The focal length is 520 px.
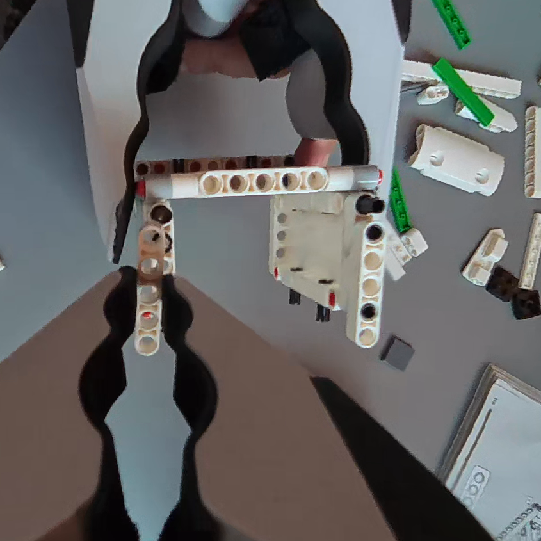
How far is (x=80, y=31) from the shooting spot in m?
0.167

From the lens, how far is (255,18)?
0.199 metres

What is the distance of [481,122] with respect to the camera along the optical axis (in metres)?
0.357

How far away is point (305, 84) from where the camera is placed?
0.722 ft

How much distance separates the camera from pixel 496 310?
36.1 centimetres

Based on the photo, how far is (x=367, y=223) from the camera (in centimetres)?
16.7

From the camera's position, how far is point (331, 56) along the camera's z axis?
19.2cm
